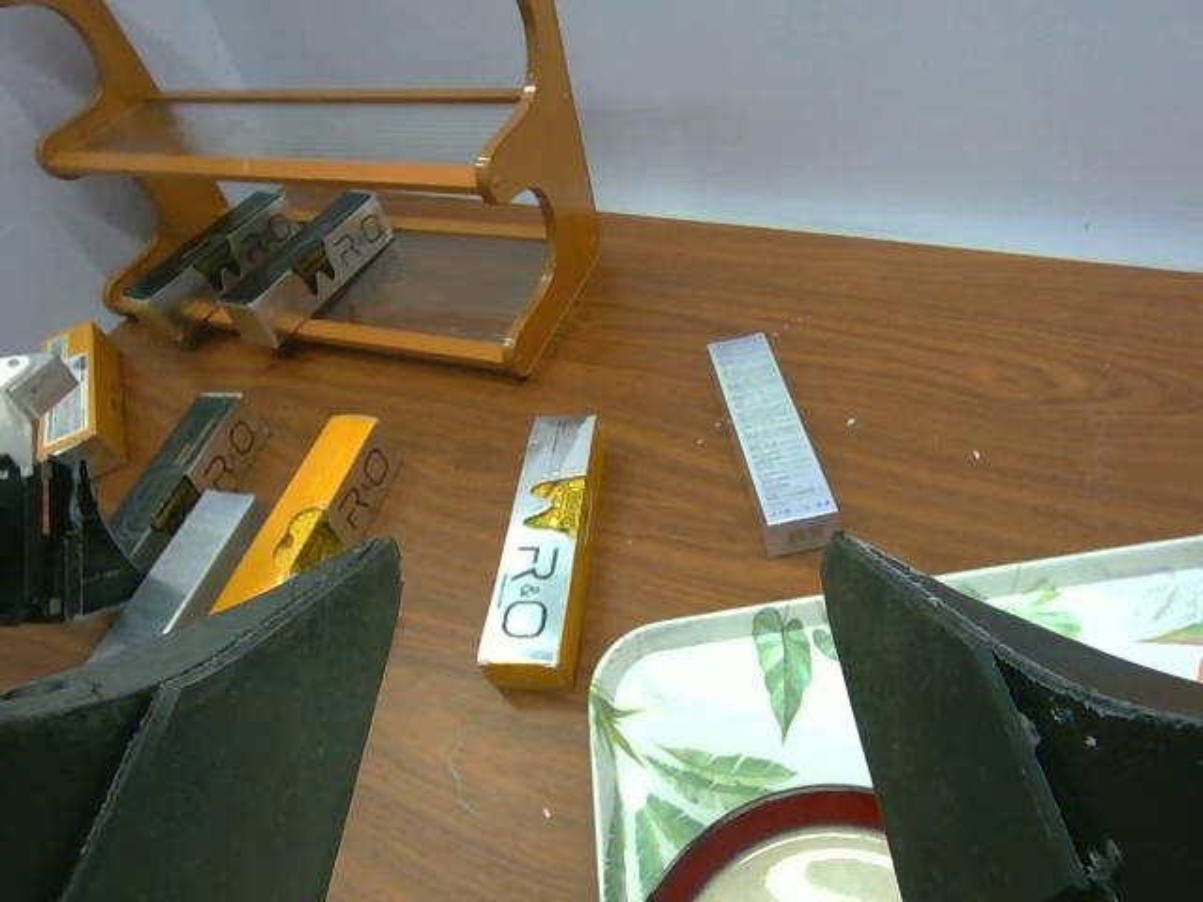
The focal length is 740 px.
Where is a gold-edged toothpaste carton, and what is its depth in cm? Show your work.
Pixel: (536, 606)
Endpoints: (504, 544), (589, 557)
Span in the image = sqrt((589 - 504)**2 + (557 - 544)**2) = 86 px
Real span ~ 5.4 cm
Depth = focal length * real span / span in the image = 740 * 5.4 / 86 = 46.5 cm
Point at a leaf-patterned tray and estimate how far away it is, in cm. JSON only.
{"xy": [720, 709], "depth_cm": 40.9}
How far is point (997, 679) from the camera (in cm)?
8.1
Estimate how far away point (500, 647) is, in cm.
41.7
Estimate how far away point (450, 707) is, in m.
0.440
